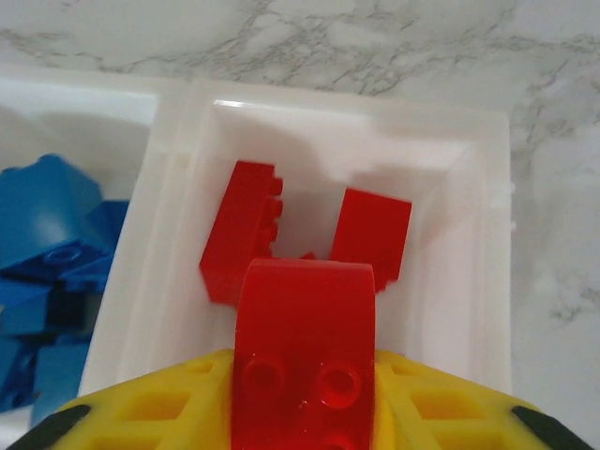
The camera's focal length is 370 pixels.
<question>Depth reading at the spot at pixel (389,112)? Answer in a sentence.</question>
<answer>By my estimate, the spot at pixel (389,112) is 13.5 cm from the camera.</answer>
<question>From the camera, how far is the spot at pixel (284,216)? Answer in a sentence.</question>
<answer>The estimated depth of the spot at pixel (284,216) from the camera is 20.4 cm.</answer>
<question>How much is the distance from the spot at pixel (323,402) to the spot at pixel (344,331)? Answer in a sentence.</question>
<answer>The distance separating the spot at pixel (323,402) and the spot at pixel (344,331) is roughly 1.6 cm.</answer>
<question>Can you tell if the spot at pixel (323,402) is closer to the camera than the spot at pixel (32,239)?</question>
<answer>Yes</answer>
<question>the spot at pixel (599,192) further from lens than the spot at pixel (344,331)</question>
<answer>Yes</answer>
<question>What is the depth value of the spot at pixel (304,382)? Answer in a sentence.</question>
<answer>From the lens, the spot at pixel (304,382) is about 8.1 cm away.</answer>
